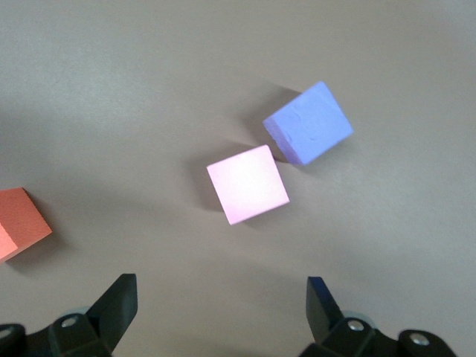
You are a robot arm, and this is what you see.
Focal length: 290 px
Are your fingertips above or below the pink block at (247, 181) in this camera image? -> The fingertips appear below the pink block at (247, 181) in the camera image.
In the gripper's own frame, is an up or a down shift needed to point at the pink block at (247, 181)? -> Go up.
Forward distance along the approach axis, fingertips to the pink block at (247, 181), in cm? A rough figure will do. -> The pink block at (247, 181): 11 cm.
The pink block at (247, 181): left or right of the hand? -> From what I can see, right.
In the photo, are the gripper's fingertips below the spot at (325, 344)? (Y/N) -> N.
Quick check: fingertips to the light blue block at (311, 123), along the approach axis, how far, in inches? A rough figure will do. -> About 5 in.
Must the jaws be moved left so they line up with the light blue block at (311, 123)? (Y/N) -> N
